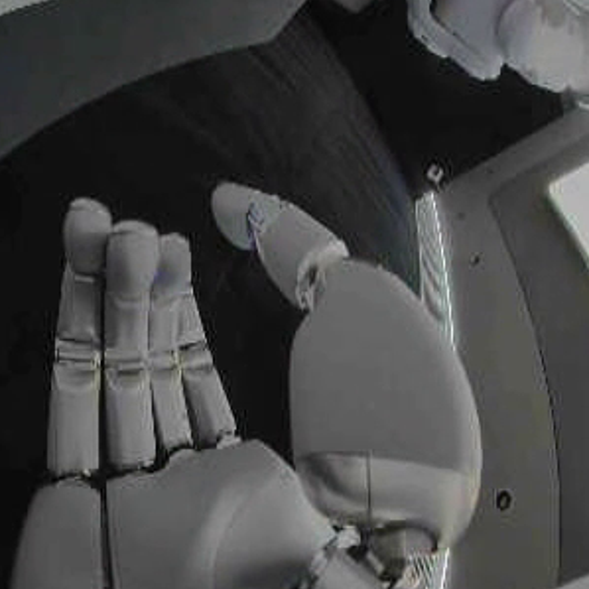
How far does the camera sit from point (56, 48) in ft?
0.405

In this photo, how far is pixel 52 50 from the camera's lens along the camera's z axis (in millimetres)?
121

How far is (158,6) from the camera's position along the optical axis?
19.9 cm

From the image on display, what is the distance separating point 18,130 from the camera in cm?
14.2

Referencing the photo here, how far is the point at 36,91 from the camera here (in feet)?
0.442

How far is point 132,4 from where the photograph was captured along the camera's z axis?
0.166 metres

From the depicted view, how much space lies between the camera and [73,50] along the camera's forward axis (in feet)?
0.472
